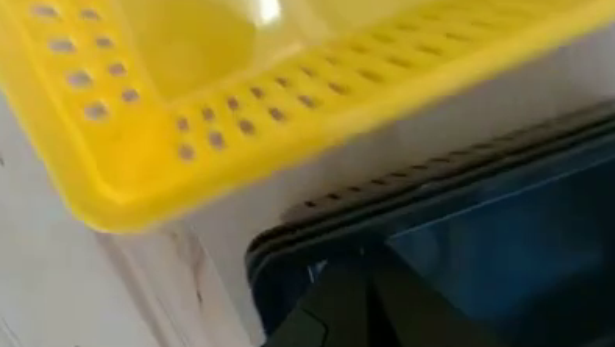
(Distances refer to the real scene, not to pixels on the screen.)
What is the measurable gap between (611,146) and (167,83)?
140mm

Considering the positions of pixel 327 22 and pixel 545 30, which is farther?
pixel 327 22

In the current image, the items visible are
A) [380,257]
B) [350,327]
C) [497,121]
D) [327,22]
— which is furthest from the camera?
[497,121]

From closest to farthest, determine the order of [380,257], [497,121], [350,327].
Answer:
[350,327] → [380,257] → [497,121]

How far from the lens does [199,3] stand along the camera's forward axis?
177 millimetres

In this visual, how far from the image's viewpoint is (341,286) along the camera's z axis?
81 mm

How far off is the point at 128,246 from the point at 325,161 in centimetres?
8.6

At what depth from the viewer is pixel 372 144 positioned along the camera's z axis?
0.687 ft

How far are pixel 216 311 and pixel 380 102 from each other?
14.2 cm

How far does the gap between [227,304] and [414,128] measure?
10.9cm

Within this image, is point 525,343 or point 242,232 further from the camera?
point 525,343

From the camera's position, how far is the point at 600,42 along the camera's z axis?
0.716 feet

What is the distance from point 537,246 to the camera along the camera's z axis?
22.8 centimetres

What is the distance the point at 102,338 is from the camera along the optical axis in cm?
20.6

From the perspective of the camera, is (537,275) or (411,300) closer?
(411,300)

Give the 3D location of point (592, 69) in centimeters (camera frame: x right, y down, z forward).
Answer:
(12.5, -4.5, 22.0)

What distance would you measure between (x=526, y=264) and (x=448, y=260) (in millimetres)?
40

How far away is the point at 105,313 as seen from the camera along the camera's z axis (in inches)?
8.05

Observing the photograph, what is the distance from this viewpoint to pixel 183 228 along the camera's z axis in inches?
7.97

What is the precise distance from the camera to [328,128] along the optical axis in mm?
102

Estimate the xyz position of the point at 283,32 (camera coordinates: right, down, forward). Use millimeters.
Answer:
(-9, -52, 186)

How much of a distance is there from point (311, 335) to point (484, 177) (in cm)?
7.4

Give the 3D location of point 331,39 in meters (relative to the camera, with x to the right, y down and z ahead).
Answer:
(0.009, -0.050, 0.189)
